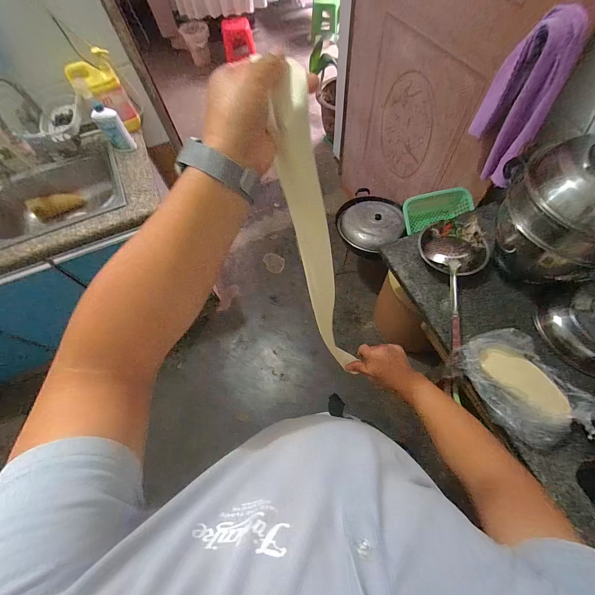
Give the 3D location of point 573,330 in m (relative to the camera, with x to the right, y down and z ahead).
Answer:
(0.735, 0.091, 0.738)

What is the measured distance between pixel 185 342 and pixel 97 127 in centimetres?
96.4

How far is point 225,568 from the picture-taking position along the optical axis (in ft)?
0.56

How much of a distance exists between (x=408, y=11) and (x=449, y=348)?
1097mm

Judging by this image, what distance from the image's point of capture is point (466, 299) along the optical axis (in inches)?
31.56

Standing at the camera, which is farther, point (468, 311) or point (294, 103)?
point (468, 311)

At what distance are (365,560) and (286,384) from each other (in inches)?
50.48

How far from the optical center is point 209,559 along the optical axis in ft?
0.58

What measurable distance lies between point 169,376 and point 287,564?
140.5 cm

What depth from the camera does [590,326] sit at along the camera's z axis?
2.374ft

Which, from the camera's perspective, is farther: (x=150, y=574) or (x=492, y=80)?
(x=492, y=80)

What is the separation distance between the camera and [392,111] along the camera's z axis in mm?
1230

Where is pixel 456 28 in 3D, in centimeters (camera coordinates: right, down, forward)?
(46.7, -77.9, 86.8)

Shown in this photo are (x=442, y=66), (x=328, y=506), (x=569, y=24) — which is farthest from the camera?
(x=442, y=66)

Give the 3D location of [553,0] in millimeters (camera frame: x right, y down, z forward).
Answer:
(551, -633, 636)

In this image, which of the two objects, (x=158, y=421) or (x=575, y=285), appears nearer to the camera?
(x=575, y=285)

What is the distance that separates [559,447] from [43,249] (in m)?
1.51

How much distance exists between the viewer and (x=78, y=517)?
0.17m

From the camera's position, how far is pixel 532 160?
2.191 ft

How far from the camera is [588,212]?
2.023 feet

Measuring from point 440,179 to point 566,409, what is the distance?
0.90 metres

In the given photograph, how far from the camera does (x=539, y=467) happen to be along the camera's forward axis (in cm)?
61.2

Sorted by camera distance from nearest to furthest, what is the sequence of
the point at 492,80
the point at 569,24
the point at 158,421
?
the point at 569,24, the point at 492,80, the point at 158,421
